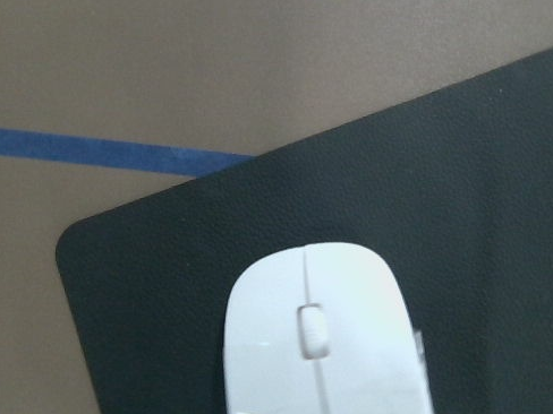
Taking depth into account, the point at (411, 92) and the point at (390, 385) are 4 inches apart.
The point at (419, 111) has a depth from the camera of 8 inches.
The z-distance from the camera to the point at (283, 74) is 8 inches.
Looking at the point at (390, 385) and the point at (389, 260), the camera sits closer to the point at (390, 385).
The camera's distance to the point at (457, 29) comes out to 8 inches.
